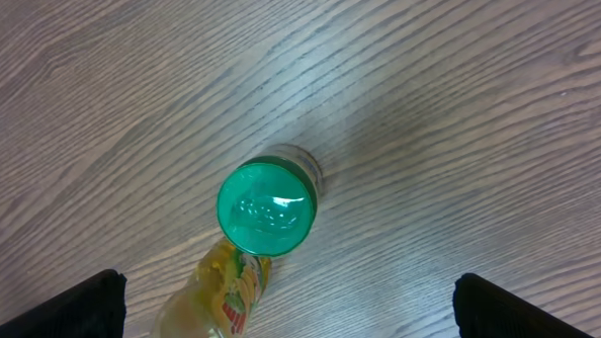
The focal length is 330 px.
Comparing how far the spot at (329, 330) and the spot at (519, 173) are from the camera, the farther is the spot at (329, 330).
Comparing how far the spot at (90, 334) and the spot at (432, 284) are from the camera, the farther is the spot at (432, 284).
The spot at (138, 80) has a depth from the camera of 29.2 centimeters.
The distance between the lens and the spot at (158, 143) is 30.2 centimeters.
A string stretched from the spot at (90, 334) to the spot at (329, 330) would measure 27.9 centimeters.
